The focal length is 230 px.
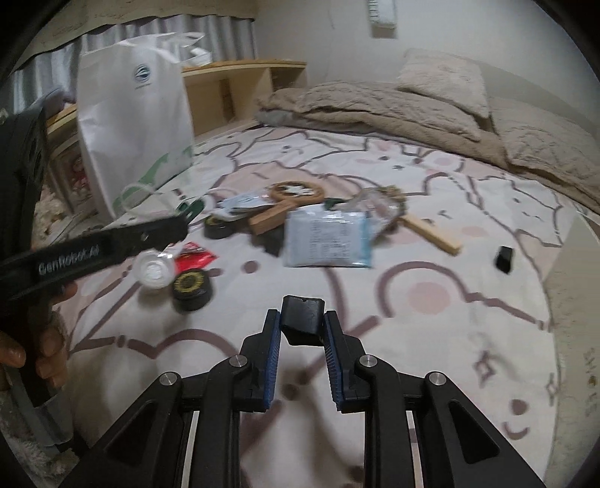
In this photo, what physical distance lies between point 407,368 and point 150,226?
0.687 feet

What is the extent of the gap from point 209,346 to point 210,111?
107.1 cm

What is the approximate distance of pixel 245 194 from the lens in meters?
0.351

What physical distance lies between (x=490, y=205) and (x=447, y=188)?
0.304 ft

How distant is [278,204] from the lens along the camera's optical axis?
0.330 metres

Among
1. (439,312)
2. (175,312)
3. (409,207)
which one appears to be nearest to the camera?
(439,312)

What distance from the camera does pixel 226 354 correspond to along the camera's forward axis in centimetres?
18.0

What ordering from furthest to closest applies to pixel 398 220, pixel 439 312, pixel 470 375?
pixel 398 220
pixel 439 312
pixel 470 375

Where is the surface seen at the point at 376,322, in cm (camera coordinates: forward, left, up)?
(19.2, -6.5, -5.6)

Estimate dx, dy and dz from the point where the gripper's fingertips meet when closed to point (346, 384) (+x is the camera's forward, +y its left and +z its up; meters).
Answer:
(-0.059, -0.014, -0.007)

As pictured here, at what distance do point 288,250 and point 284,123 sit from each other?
0.719 meters

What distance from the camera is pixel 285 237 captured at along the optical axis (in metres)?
0.275

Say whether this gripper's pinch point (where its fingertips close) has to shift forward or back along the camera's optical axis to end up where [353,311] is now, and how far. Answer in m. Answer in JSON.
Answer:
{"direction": "forward", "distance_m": 0.075}

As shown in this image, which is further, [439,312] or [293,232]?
[293,232]

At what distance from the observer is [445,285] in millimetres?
210

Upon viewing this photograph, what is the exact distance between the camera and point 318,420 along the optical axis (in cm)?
13.3

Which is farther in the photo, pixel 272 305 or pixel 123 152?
pixel 123 152

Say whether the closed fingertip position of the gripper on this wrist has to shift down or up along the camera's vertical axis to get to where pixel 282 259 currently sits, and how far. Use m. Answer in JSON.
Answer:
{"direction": "up", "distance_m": 0.035}

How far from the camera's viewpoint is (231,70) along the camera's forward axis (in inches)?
25.31

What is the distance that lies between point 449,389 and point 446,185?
441mm

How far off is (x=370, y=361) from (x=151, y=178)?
0.520 meters

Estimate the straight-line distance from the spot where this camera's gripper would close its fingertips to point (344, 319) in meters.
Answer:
0.081

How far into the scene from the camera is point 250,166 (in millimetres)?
497

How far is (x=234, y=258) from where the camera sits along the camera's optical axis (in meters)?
0.279

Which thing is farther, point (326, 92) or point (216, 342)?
point (326, 92)

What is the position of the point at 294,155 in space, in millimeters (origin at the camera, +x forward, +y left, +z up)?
(523, 18, 251)

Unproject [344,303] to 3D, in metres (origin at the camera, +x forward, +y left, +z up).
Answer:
(0.213, -0.039, -0.042)
